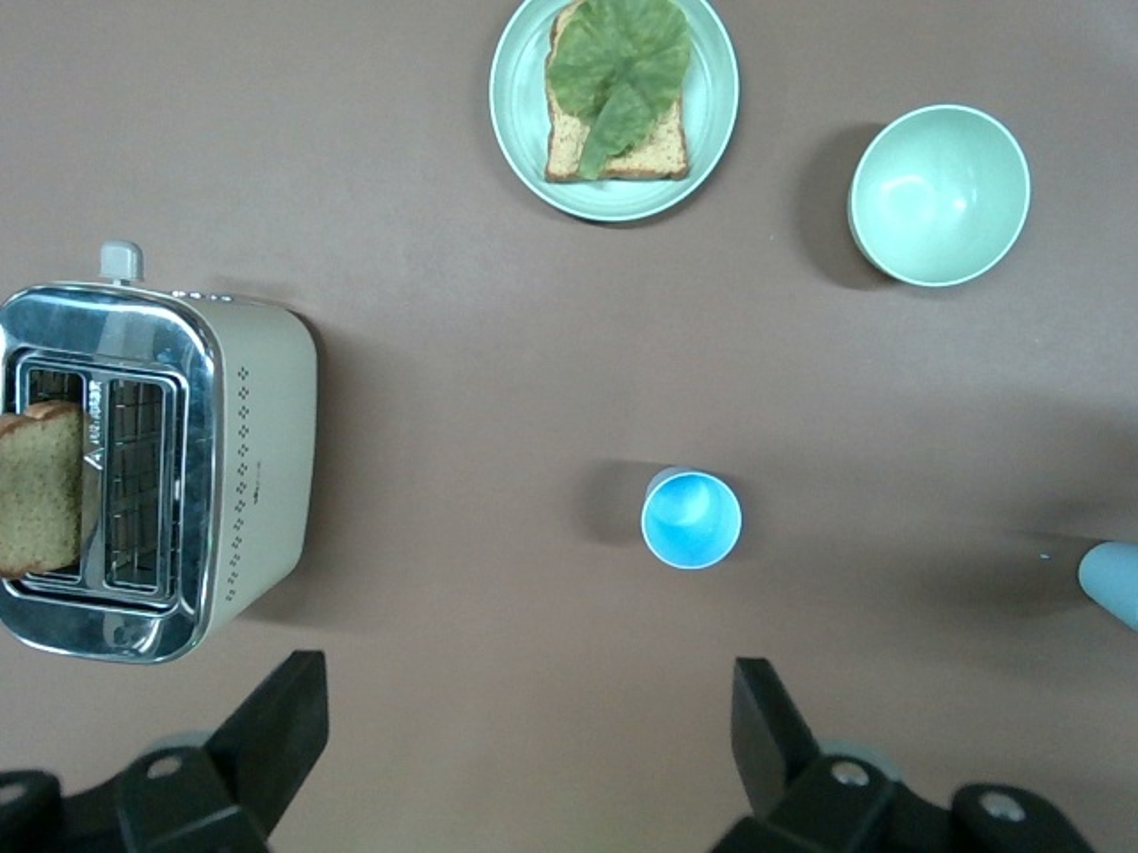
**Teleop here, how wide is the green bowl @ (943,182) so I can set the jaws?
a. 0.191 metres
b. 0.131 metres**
b

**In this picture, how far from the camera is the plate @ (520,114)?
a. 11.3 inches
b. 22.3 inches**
b

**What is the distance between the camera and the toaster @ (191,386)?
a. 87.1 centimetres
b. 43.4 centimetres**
b

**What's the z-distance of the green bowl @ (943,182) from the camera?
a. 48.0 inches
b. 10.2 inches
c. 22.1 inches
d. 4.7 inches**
c

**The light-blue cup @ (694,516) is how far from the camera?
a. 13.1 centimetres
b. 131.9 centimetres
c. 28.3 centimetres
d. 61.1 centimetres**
d

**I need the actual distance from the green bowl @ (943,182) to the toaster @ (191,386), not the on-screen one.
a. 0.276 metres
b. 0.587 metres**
b

